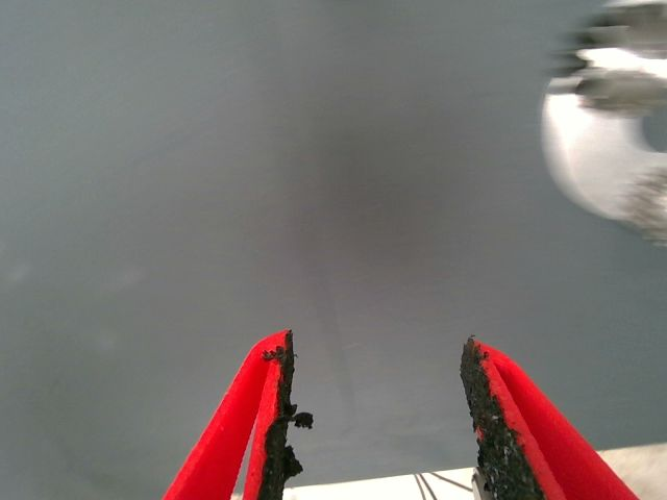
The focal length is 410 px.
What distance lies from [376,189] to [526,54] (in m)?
0.112

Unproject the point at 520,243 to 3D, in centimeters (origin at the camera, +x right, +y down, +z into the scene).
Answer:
(12.2, -0.8, 27.3)

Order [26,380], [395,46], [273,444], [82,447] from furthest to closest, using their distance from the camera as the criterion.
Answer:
1. [82,447]
2. [26,380]
3. [395,46]
4. [273,444]

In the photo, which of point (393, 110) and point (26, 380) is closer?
point (393, 110)

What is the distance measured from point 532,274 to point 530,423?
0.230 m

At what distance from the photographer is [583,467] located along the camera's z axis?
65 millimetres

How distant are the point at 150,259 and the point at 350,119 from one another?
164 mm

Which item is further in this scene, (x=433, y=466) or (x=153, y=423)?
(x=433, y=466)

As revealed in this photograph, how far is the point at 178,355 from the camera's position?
31.3cm

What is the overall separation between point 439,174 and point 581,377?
0.694ft

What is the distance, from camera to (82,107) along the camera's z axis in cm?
23.6

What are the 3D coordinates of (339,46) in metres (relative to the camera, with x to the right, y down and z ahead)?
(-0.001, -0.116, 0.224)

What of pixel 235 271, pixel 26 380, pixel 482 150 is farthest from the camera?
pixel 26 380

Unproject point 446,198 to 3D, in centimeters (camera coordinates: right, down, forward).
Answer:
(6.8, -3.6, 26.0)

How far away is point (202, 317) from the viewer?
0.297m

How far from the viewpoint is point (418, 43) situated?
223mm

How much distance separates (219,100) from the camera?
235 millimetres

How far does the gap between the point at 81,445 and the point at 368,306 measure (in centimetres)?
28.8

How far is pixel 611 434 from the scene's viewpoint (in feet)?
1.159

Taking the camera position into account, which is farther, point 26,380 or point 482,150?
point 26,380

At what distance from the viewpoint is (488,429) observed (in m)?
0.078

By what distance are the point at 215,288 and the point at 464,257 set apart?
17.4 centimetres

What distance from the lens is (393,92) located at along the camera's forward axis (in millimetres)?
233
